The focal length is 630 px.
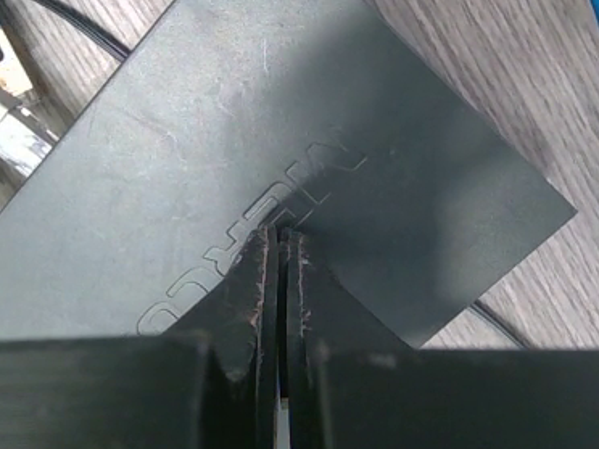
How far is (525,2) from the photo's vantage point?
150 millimetres

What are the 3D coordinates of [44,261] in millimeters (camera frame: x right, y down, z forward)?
(-64, 9, 159)

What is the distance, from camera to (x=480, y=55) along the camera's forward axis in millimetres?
156

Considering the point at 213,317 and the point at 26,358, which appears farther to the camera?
the point at 213,317

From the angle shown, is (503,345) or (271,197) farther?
(503,345)

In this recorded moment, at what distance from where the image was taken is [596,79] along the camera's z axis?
6.12 inches

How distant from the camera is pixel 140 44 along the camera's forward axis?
138mm

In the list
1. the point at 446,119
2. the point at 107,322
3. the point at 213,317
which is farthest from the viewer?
the point at 107,322

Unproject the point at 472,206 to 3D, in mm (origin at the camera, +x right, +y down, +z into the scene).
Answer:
(39, -4, 144)

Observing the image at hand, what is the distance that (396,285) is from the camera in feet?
0.50

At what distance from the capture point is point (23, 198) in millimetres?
153

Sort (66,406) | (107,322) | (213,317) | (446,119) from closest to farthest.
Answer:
(66,406) < (213,317) < (446,119) < (107,322)

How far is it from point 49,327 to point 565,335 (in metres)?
0.14

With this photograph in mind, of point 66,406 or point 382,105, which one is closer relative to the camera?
point 66,406

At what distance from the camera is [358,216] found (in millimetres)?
147

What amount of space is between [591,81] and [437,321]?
7.2cm

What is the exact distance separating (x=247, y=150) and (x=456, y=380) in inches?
4.51

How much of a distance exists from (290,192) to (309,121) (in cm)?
1.7

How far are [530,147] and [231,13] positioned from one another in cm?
8.5

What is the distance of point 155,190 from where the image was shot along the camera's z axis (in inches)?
5.87

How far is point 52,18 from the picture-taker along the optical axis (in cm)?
16.3

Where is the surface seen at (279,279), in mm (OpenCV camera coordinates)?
(-4, 10, 113)

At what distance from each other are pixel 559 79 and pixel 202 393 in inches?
5.70
